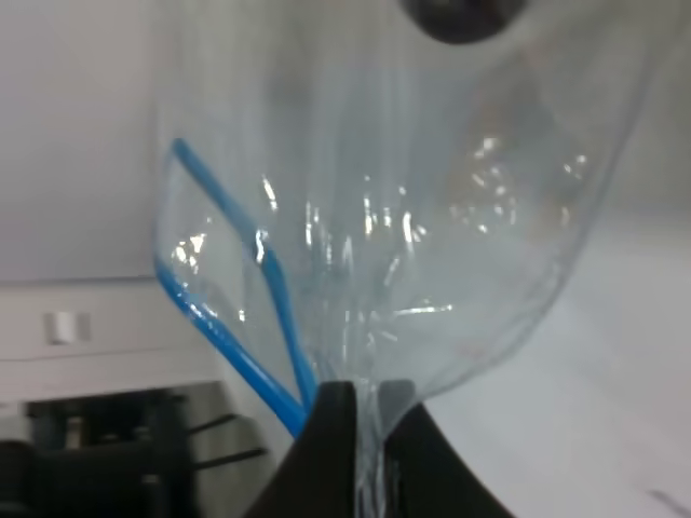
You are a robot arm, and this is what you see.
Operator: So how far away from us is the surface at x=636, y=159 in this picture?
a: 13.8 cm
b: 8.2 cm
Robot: a
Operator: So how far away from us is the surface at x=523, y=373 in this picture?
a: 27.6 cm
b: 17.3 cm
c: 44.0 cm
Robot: b
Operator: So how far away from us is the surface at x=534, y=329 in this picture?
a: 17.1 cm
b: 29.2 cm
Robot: a
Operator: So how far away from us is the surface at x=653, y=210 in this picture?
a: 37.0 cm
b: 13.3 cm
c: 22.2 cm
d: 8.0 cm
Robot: b
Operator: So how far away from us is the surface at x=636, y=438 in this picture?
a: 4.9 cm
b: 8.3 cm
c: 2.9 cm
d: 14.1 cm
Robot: d
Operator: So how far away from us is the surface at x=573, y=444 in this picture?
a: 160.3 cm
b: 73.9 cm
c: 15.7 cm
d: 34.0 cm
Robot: c
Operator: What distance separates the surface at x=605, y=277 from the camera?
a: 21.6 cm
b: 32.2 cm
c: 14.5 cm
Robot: c
